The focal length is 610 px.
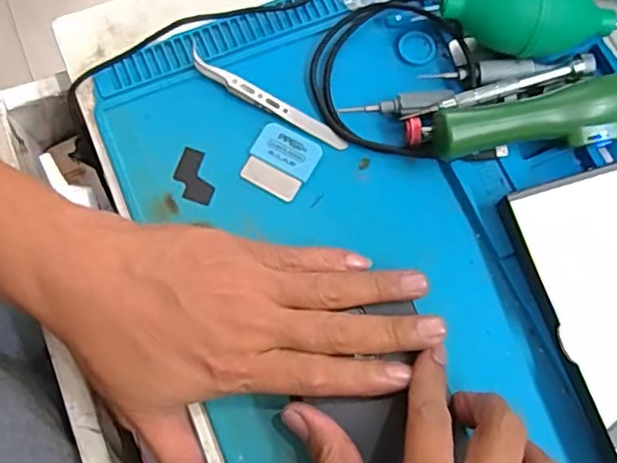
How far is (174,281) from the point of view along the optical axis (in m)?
0.300

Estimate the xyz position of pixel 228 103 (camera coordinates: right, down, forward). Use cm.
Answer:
(-5.0, -8.0, 38.2)

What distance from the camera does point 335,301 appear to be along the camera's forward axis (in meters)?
0.325

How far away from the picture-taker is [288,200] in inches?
14.40

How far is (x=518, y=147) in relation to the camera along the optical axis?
373 millimetres

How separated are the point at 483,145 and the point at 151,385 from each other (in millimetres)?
222

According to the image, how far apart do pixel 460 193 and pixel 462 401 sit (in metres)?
0.122

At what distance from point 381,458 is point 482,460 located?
6.2 centimetres

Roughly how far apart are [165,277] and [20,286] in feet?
0.226

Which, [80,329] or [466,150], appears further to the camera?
[466,150]

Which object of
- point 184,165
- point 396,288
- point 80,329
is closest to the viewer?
point 80,329

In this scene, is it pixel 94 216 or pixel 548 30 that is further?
pixel 548 30

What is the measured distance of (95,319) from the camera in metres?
0.290

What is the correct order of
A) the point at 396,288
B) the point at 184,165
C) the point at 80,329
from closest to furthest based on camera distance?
the point at 80,329
the point at 396,288
the point at 184,165

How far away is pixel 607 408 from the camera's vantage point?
1.070ft

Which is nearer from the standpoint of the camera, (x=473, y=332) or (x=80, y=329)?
(x=80, y=329)

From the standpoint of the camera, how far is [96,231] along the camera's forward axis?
301 mm

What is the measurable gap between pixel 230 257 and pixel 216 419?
0.088 metres

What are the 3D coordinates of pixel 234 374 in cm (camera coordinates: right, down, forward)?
(-3.6, 7.1, 30.1)

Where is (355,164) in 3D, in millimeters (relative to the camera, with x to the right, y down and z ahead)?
(29, -41, 374)

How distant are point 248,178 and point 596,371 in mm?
226

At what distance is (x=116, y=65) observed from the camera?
383 millimetres

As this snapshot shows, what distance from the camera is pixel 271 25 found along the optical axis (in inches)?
15.87
